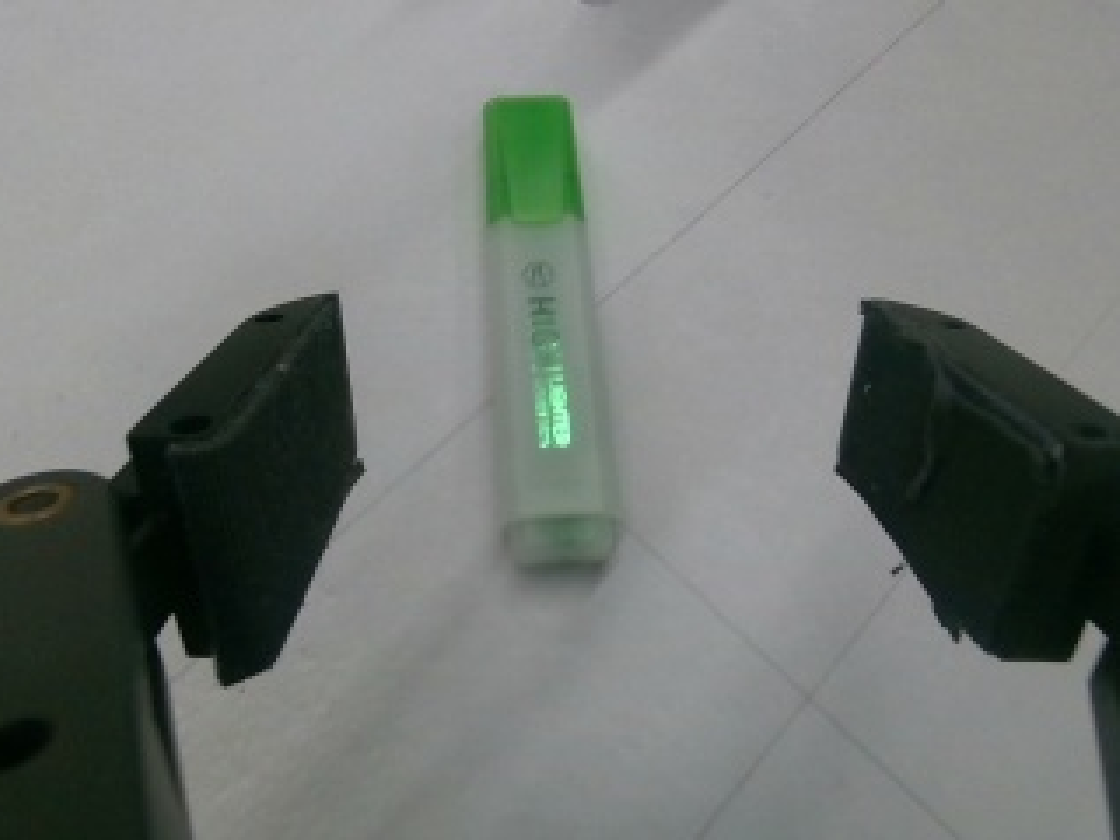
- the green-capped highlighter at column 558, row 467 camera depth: 15.8 cm
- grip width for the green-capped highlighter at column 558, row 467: 2.1 cm
